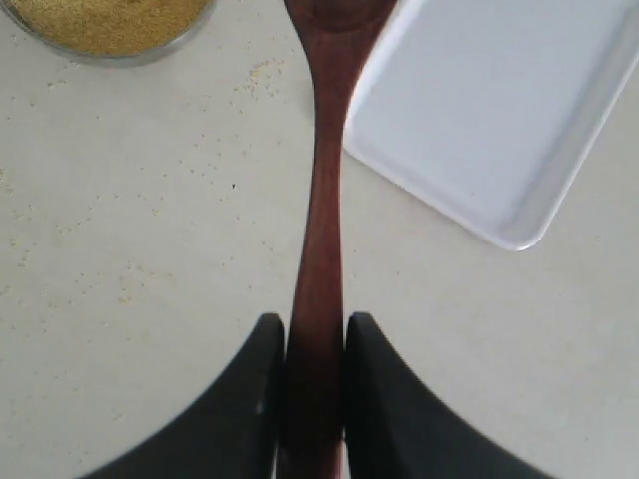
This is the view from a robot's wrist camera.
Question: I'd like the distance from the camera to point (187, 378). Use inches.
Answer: Roughly 14.0 in.

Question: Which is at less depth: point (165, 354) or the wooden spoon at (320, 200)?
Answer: The wooden spoon at (320, 200), by the look of it.

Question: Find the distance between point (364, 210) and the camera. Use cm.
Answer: Approximately 38.2 cm.

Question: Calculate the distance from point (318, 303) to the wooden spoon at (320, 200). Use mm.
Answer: Best guess: 22 mm.

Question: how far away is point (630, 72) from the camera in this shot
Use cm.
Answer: About 41.5 cm.

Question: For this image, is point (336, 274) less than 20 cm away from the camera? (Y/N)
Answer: Y

